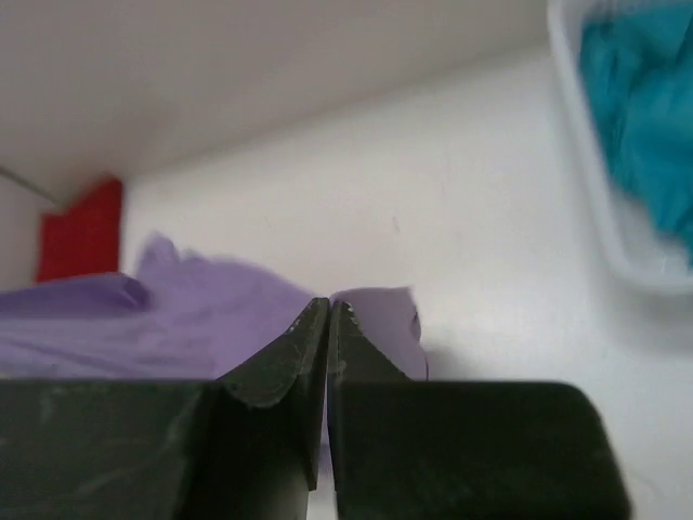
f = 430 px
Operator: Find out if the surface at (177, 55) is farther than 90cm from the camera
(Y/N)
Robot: N
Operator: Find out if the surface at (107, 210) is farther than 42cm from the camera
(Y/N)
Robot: Y
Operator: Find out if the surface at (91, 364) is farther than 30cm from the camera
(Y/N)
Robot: Y
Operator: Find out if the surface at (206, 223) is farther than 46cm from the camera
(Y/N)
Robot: Y
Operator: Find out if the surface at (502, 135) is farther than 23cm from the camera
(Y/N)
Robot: Y
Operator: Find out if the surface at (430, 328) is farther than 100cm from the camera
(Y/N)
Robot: N
